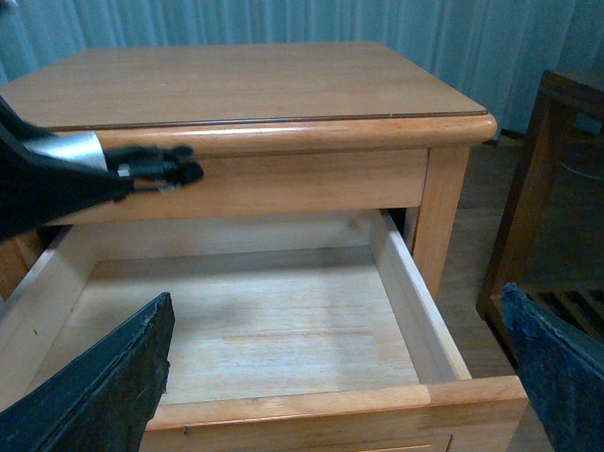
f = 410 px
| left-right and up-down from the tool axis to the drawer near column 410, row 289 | Right by 0.090 m, down by 0.168 m. |
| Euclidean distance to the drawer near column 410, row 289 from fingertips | 0.276 m. |
